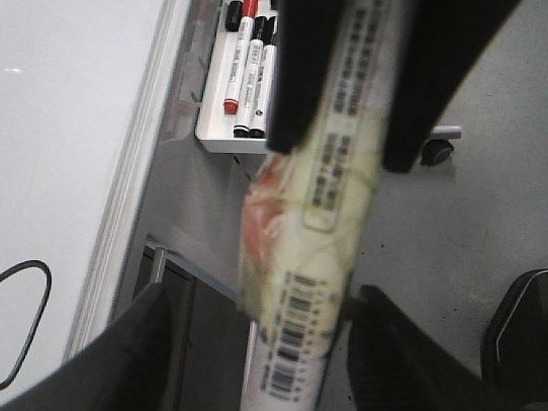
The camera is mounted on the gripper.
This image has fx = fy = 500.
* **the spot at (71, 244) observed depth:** 27cm
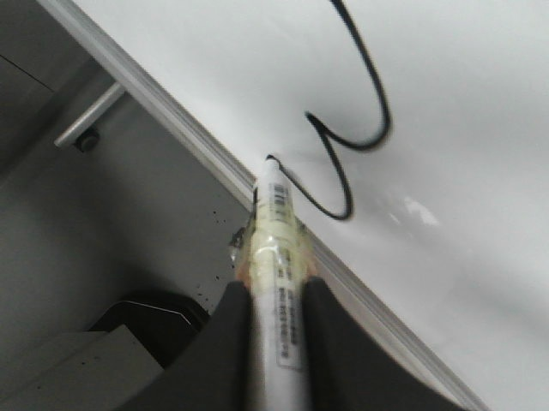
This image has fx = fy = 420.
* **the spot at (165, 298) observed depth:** 104cm
